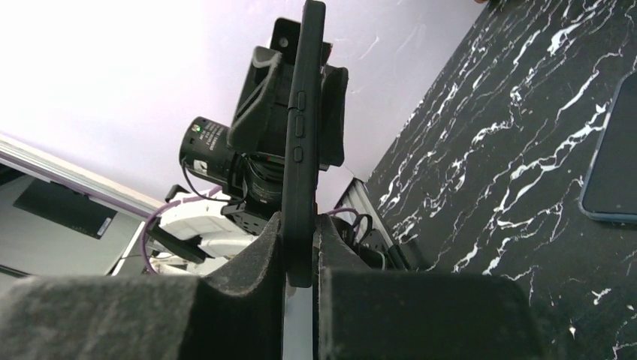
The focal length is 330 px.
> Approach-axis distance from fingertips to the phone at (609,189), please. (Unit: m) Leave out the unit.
0.08
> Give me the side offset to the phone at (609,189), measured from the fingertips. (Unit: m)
right: 0.25
